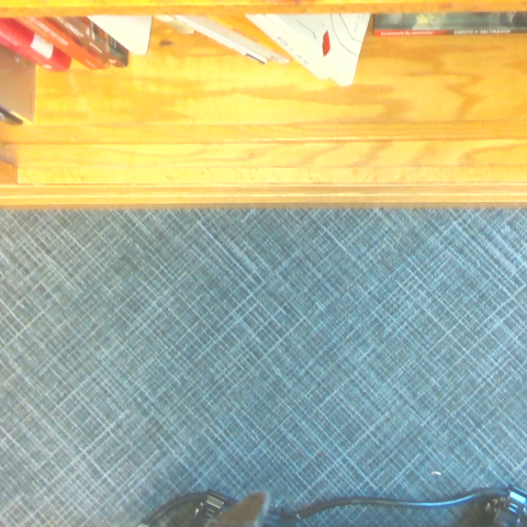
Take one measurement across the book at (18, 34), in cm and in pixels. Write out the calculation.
Actual size ≈ 3.0 cm
Opposite edges: (11, 49), (23, 26)
Apparent size = √((23 - 11)² + (49 - 26)²) = 26 px
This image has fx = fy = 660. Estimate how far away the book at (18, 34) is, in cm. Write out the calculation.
Depth = focal length · actual size / apparent size = 660 · 3.0 / 26 = 76.2 cm
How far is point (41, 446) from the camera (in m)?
0.95
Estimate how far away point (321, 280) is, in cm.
94.1
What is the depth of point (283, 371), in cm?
93.8
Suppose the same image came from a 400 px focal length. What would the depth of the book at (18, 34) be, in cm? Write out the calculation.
Depth = focal length · actual size / apparent size = 400 · 3.0 / 26 = 46.2 cm
